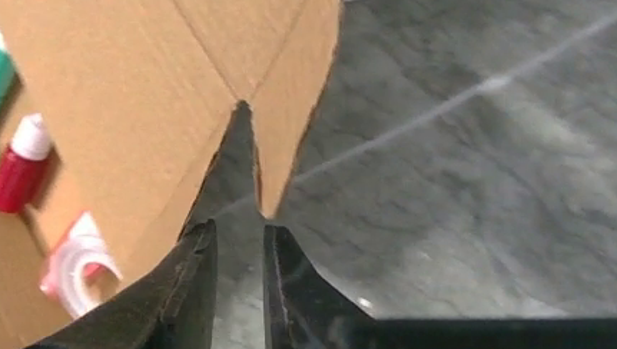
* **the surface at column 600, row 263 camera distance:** 0.17 m.
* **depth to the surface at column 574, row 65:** 0.18 m.
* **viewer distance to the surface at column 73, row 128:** 0.21 m.
